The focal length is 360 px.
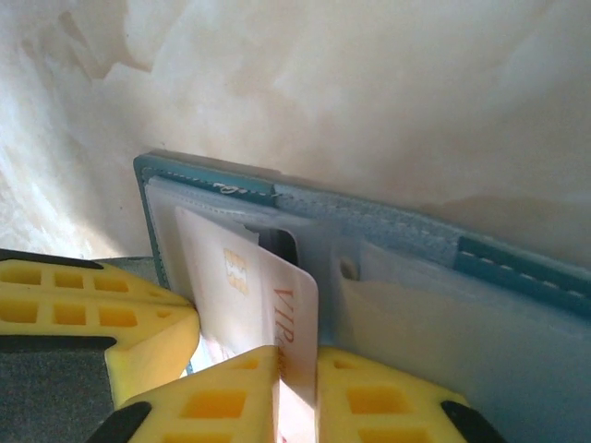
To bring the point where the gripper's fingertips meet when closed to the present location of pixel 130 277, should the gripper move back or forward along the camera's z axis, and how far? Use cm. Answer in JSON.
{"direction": "forward", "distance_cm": 3.1}

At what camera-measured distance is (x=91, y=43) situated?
0.361 ft

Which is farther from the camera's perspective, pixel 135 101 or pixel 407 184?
pixel 135 101

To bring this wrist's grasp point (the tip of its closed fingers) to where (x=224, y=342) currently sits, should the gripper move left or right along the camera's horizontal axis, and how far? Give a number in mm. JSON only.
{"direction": "left", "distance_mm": 23}

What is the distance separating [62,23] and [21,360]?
0.337ft

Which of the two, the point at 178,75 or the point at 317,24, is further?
the point at 178,75

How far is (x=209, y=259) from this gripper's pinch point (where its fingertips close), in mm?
37

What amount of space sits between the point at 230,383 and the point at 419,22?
7.2cm

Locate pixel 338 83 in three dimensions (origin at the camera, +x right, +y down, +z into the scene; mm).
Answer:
(8, -27, 68)

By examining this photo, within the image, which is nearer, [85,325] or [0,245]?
[85,325]

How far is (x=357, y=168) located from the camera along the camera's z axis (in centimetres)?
7.3

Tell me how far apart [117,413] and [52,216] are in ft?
0.572

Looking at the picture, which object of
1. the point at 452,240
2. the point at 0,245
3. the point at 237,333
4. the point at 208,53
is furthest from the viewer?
the point at 0,245

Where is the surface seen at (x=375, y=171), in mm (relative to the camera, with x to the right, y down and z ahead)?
(16, -11, 71)

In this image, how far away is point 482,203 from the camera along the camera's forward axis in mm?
61

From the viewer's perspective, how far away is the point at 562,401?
58 mm

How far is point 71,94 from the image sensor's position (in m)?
0.130

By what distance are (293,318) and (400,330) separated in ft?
0.079

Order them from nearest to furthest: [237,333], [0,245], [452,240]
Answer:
1. [452,240]
2. [237,333]
3. [0,245]

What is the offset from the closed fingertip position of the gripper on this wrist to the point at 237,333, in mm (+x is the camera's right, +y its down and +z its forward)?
(-18, -4, 13)

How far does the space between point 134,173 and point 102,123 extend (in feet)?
0.068

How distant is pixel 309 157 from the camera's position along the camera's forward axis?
0.258 feet

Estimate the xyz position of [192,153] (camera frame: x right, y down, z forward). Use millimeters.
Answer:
(-29, -20, 102)

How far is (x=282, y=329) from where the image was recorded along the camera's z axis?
0.088 meters

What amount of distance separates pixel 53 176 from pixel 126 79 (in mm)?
95

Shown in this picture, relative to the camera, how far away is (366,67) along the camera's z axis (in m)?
0.064

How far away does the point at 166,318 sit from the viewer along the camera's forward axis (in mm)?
109
